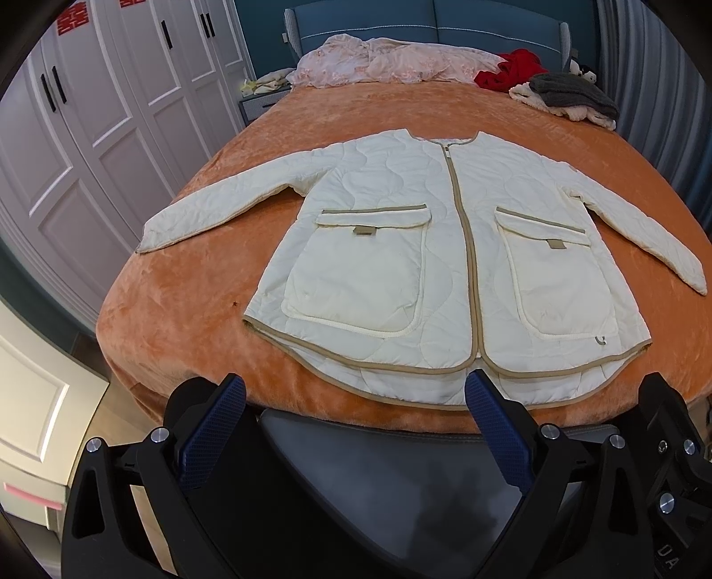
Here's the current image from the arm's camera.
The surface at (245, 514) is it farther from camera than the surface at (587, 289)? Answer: no
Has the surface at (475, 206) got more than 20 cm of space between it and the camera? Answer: yes
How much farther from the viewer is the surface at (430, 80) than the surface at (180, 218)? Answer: 54.9 cm
